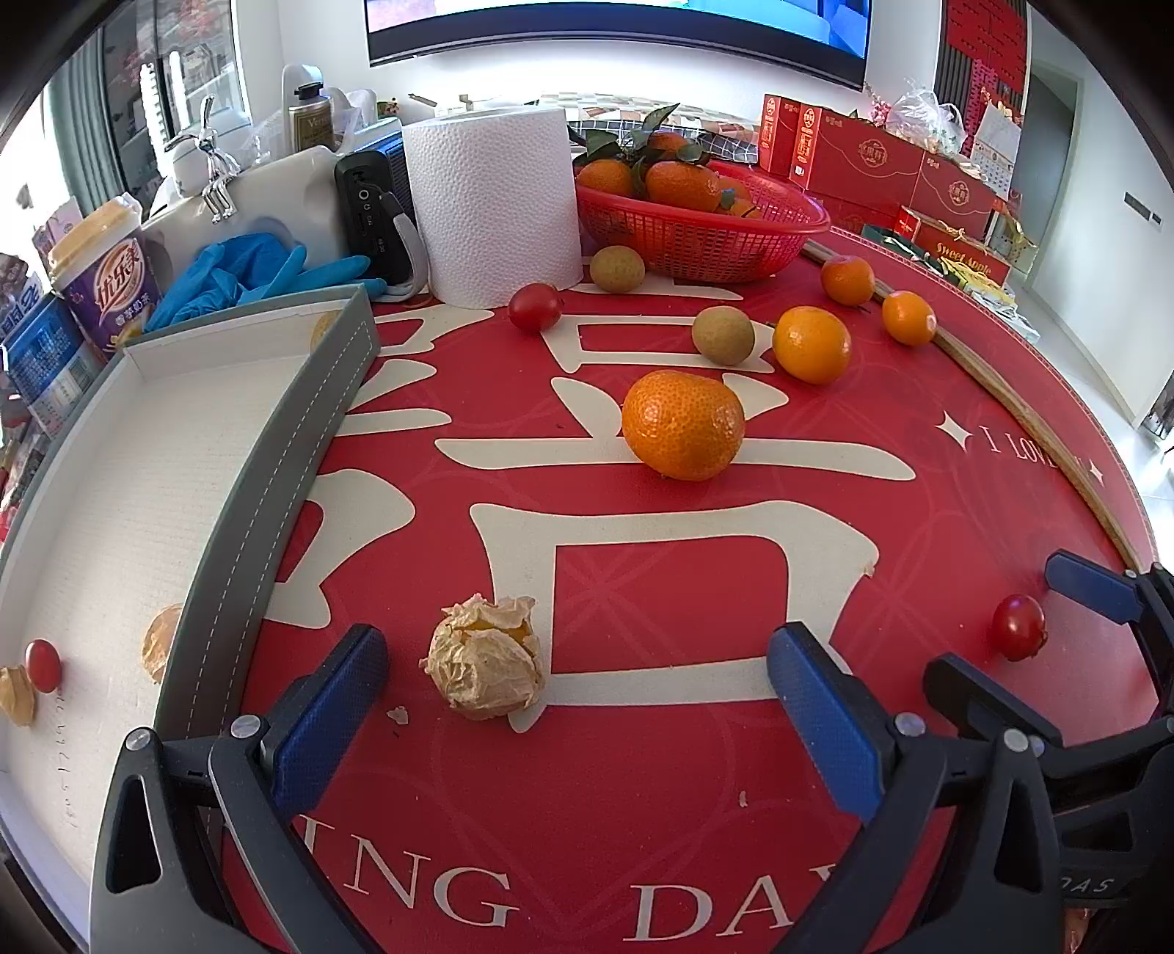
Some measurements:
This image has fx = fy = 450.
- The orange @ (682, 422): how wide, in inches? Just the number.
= 1.5
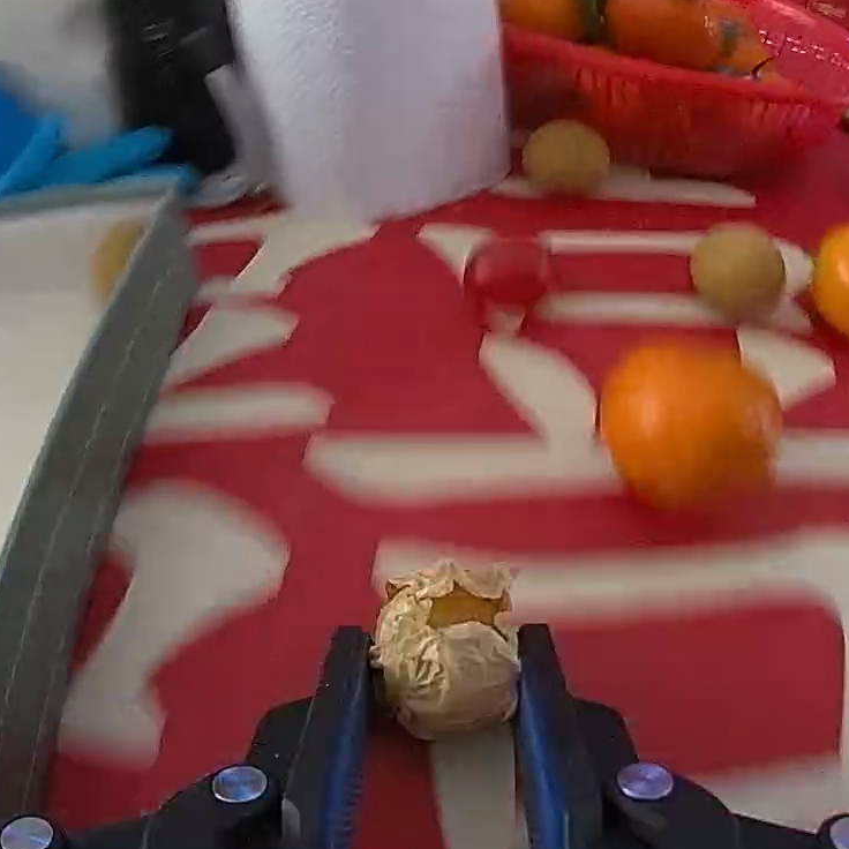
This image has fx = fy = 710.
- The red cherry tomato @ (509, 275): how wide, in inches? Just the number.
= 0.9
